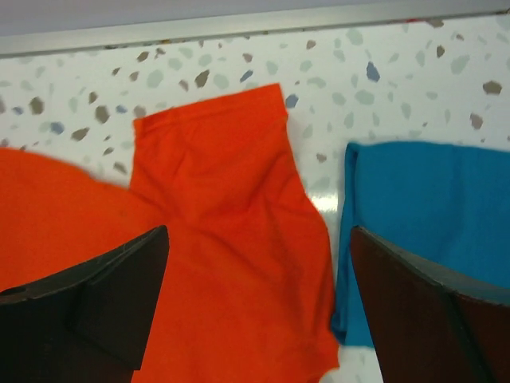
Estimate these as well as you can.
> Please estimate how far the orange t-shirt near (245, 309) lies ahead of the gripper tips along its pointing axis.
It's 1.1 inches.
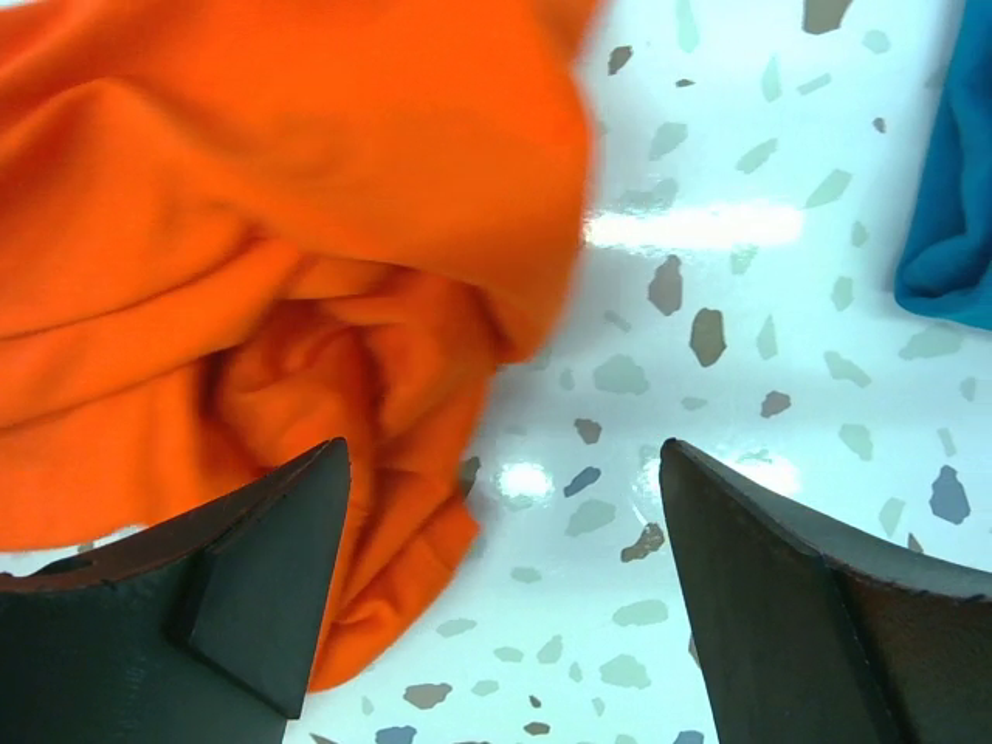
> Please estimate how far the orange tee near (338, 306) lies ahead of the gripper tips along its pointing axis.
It's 2.2 inches.
